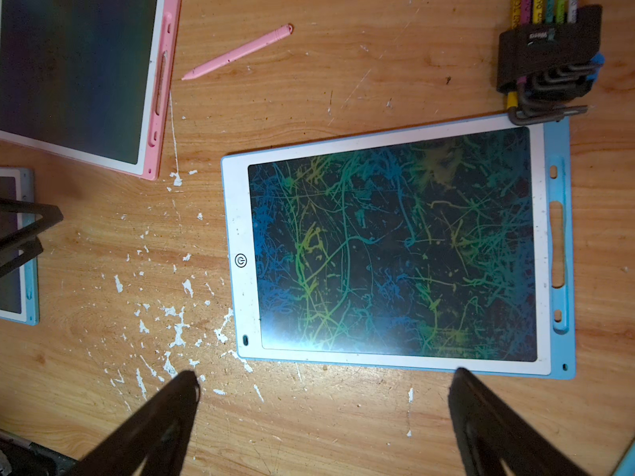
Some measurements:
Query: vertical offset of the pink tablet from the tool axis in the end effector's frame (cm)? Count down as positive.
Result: -11.8
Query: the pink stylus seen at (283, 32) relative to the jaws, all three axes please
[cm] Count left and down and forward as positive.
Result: [4.0, -13.2, 22.7]
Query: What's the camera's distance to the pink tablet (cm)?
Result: 30.5
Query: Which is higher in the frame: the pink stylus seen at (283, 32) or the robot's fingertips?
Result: the pink stylus seen at (283, 32)
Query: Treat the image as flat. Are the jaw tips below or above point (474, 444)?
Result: above
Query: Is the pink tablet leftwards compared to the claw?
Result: yes
